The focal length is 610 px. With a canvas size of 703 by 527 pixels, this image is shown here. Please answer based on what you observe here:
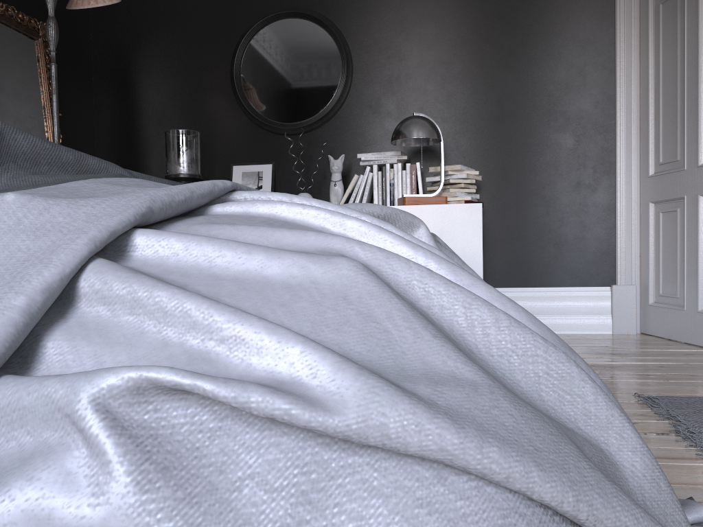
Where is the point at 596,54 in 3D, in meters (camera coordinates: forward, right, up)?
(4.17, 1.68, 1.52)

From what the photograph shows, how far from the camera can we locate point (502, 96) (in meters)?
4.28

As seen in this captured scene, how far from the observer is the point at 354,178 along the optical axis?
4100 mm

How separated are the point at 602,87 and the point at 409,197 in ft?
5.37

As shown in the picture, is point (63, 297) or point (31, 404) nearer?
point (31, 404)

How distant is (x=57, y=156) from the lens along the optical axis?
1.00 m

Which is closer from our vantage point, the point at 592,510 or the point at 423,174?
the point at 592,510

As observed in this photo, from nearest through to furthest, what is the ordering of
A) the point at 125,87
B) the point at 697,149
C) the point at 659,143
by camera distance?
1. the point at 697,149
2. the point at 659,143
3. the point at 125,87

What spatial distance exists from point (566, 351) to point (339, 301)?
343 mm

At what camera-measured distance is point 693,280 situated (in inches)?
143

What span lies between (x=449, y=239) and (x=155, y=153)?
2.43 m

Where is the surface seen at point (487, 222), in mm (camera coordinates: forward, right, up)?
(4335, 966, 378)

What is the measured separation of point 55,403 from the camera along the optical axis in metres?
0.45

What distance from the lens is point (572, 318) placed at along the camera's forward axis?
4.24 meters

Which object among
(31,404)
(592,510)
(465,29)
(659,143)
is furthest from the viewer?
(465,29)

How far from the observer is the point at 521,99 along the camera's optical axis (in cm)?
426

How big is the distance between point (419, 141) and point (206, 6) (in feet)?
6.60

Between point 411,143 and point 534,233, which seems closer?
point 411,143

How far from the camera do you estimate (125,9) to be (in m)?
4.69

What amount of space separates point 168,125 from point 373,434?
4620mm

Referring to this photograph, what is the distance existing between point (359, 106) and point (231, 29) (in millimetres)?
1144

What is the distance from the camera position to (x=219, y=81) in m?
4.60

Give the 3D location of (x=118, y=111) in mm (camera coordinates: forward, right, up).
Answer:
(4733, -1812, 1277)
